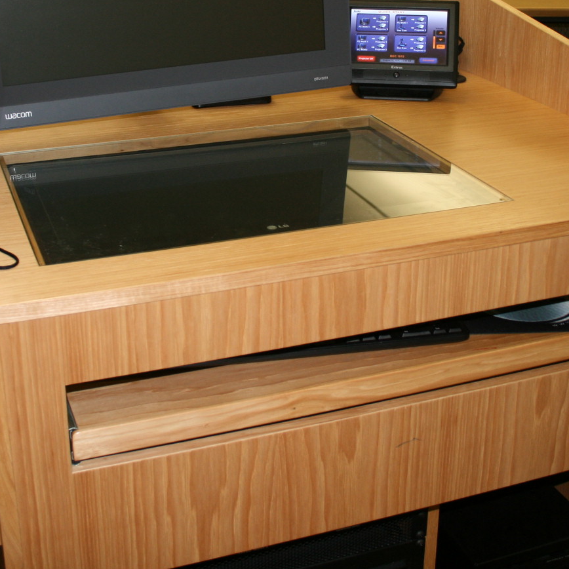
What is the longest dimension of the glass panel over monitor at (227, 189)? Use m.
~0.59 m
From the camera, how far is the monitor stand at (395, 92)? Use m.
~1.85 m
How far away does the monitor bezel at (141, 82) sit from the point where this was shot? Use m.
~1.59 m
